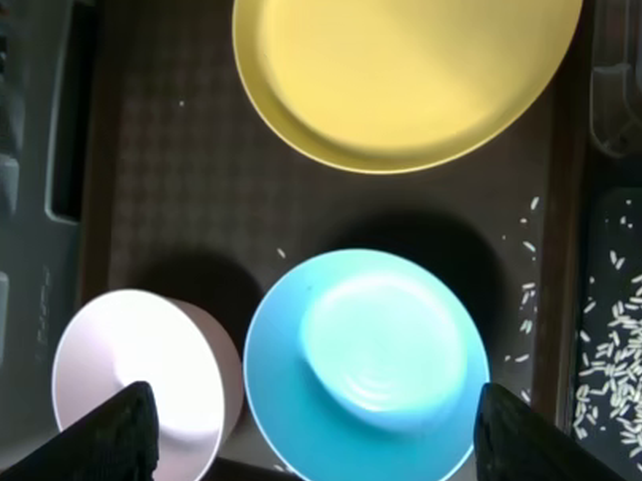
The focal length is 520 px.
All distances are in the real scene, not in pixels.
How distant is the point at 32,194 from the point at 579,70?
0.322m

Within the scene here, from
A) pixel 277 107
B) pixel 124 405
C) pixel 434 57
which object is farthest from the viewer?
pixel 277 107

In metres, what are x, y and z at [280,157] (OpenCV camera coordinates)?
(-0.025, -0.050, 0.310)

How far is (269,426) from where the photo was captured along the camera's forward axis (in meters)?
0.263

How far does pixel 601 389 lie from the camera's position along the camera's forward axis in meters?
0.252

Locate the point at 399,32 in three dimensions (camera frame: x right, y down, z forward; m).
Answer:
(0.043, -0.116, 0.286)

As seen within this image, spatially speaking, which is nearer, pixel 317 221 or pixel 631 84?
pixel 631 84

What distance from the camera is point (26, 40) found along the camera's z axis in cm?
30.8

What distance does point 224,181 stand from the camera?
32.2cm

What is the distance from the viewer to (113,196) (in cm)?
34.9

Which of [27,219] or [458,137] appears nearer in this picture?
[458,137]

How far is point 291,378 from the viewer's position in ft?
0.937

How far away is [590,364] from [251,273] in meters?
0.189

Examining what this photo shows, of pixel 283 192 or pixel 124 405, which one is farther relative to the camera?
pixel 283 192

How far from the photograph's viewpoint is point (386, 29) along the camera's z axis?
28.9 cm

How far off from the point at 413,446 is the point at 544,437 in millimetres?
209

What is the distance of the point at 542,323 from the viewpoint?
25.9 cm

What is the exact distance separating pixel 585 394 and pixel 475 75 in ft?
0.559

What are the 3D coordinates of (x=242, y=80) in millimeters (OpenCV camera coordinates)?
(-46, -93, 297)

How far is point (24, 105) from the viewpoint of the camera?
0.312 metres

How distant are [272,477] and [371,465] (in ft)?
0.244

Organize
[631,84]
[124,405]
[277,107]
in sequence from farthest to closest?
[277,107]
[631,84]
[124,405]

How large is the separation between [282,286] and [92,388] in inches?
6.00
